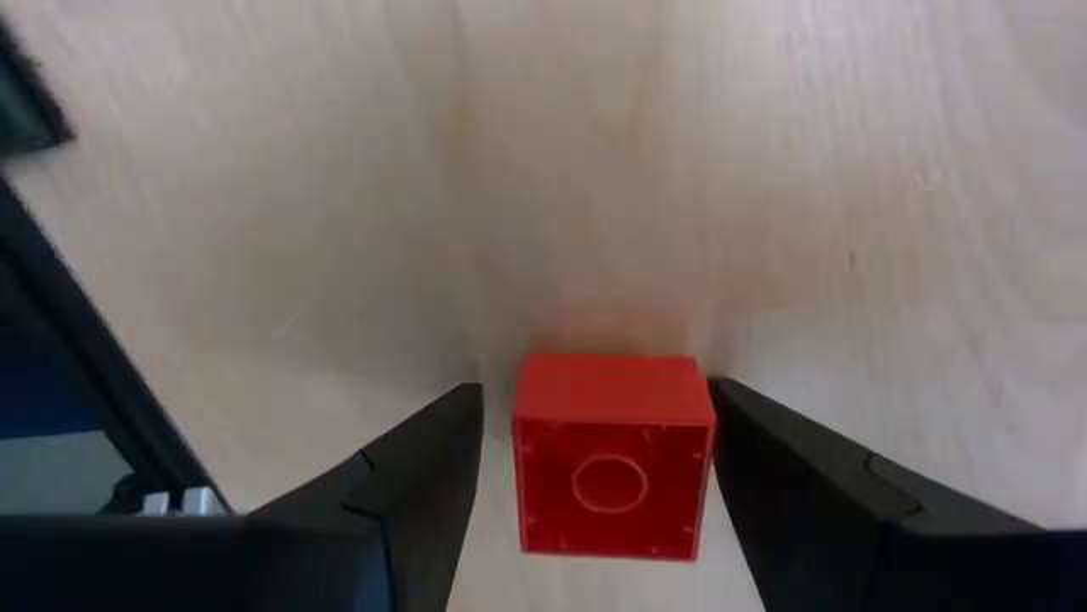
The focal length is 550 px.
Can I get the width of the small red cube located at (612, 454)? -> Around 3.0 centimetres, I'd say.
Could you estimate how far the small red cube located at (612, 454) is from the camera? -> The small red cube located at (612, 454) sits about 8.6 centimetres away.
